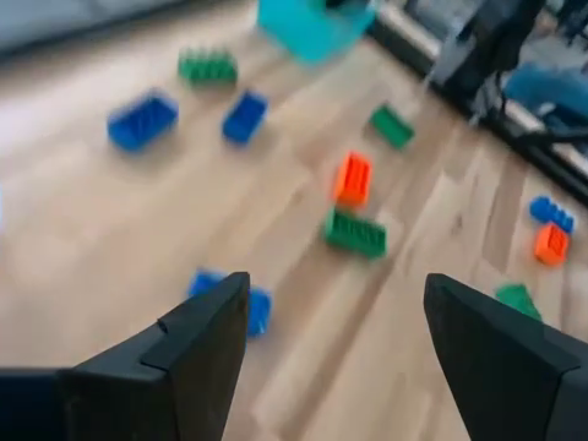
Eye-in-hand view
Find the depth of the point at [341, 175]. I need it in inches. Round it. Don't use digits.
eighteen inches

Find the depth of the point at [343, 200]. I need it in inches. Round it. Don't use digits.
seventeen inches

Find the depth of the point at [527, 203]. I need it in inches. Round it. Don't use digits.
twenty-four inches

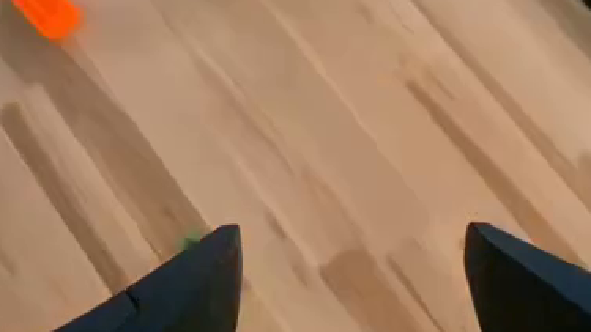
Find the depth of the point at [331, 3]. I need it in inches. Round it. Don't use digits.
fifteen inches

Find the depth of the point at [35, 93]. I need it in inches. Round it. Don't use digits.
sixteen inches

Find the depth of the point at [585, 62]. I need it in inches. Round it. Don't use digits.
fourteen inches

